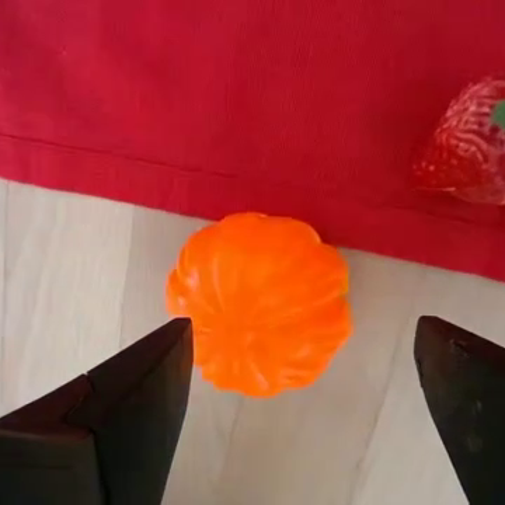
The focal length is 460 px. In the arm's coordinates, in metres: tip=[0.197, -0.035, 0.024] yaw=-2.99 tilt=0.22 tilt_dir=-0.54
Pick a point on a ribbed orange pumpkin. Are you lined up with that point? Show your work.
Ribbed orange pumpkin: pixel (258, 303)
Going straight down, the gripper lands at: (292, 335)
Offset right in the image ≈ -0.008 m
Offset up in the image ≈ 0.007 m
Image right, in the arm's axes = (cos(yaw), sin(yaw)) = (cos(-2.99), sin(-2.99)) = (-0.989, -0.151)
Image up, in the arm's axes = (-sin(yaw), cos(yaw)) = (0.151, -0.989)
Move = offset right · image right + offset up · image up = -0.008 · (-0.989, -0.151) + 0.007 · (0.151, -0.989) = (0.009, -0.006) m
Target = tip + move = (0.197, -0.035) + (0.009, -0.006) = (0.206, -0.041) m
Length of the move = √(0.009² + (-0.006)²) = 0.011 m
Lined up (within 0.02 m)? 0.011 < 0.02, so yes
